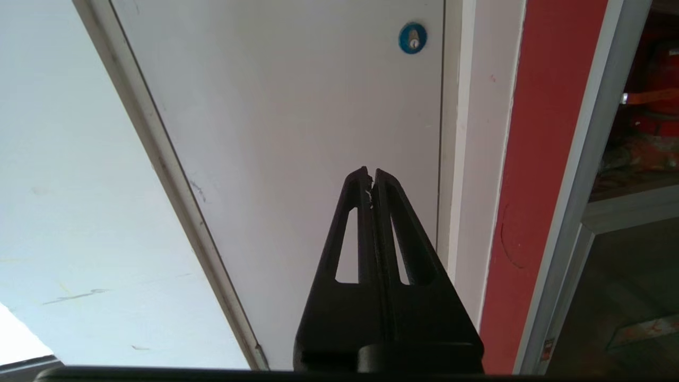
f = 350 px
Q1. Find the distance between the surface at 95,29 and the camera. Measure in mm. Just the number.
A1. 489

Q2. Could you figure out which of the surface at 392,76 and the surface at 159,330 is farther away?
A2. surface at 159,330

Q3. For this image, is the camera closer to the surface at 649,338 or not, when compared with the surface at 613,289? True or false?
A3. False

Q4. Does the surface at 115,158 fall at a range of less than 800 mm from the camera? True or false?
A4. True

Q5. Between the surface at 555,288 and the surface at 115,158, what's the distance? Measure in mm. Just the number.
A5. 820

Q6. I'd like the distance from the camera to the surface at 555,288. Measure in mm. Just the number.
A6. 648

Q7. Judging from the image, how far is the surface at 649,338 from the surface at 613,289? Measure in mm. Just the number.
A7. 270

